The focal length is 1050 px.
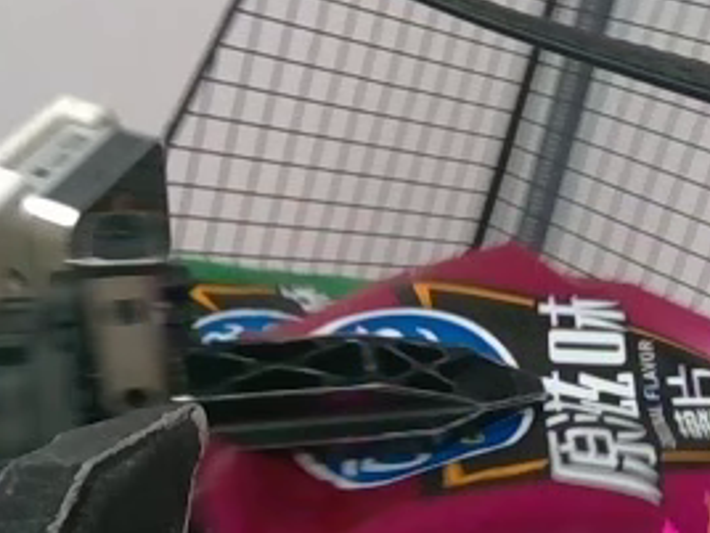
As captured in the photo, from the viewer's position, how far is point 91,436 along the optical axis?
0.300ft

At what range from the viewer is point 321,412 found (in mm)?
196

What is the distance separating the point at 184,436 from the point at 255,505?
3.82 inches

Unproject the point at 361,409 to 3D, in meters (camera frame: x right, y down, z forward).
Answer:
(0.002, 0.027, 0.198)

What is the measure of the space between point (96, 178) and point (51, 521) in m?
0.13

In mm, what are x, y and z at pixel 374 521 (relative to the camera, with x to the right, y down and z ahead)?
(4, 46, 186)

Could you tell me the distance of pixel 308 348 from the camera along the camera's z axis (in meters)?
0.21

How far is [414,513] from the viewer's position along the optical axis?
0.18 metres

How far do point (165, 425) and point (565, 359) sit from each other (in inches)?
5.47

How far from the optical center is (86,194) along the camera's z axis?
193mm

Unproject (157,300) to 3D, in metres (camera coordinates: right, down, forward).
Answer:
(-0.033, 0.006, 0.184)

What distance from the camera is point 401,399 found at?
199 mm

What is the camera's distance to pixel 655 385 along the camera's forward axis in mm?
217

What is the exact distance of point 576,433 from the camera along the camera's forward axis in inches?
7.92

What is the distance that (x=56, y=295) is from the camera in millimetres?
185
